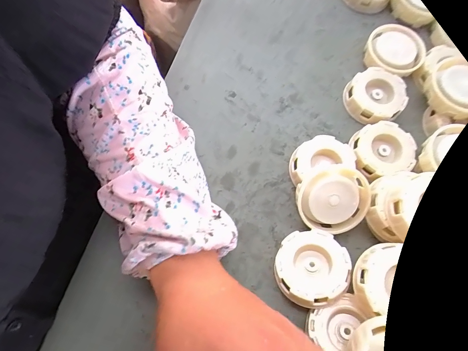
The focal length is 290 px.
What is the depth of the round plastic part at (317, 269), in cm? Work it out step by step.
Endpoints: (313, 229), (313, 308)
Physical size ≈ 6.8 cm
Size in pixels = 308 − 229 = 79 px
Distance = focal length × physical size ÷ size in pixels = 290 × 6.8 ÷ 79 = 25.0 cm
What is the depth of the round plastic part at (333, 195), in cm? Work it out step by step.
Endpoints: (295, 199), (370, 199)
Physical size ≈ 6.8 cm
Size in pixels = 370 − 295 = 75 px
Distance = focal length × physical size ÷ size in pixels = 290 × 6.8 ÷ 75 = 26.3 cm
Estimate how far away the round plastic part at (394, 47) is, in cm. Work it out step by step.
Endpoints: (364, 50), (426, 50)
Physical size ≈ 7.2 cm
Size in pixels = 426 − 364 = 62 px
Distance = focal length × physical size ÷ size in pixels = 290 × 7.2 ÷ 62 = 33.7 cm
